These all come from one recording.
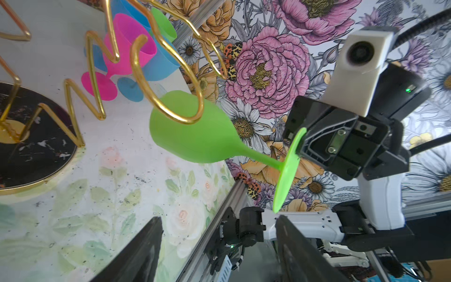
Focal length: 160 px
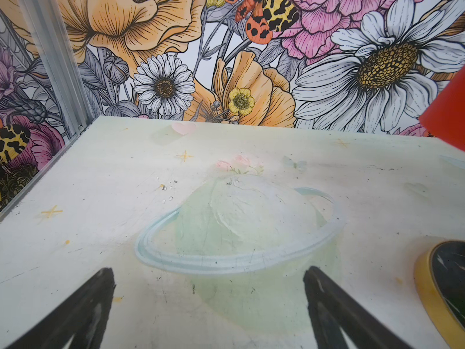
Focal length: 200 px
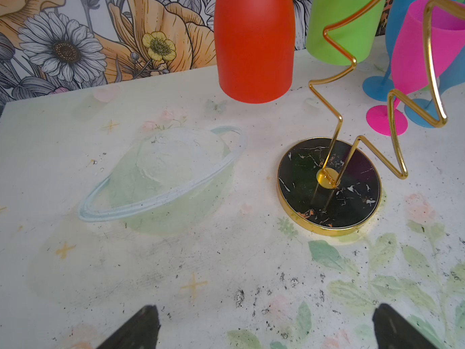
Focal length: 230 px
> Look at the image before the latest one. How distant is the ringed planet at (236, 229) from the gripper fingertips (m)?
About 0.153 metres.
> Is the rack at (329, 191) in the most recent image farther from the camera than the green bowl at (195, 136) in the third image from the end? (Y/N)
Y.
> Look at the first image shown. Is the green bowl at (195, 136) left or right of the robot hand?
Left.
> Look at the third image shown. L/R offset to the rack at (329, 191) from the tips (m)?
Right by 0.095 metres.
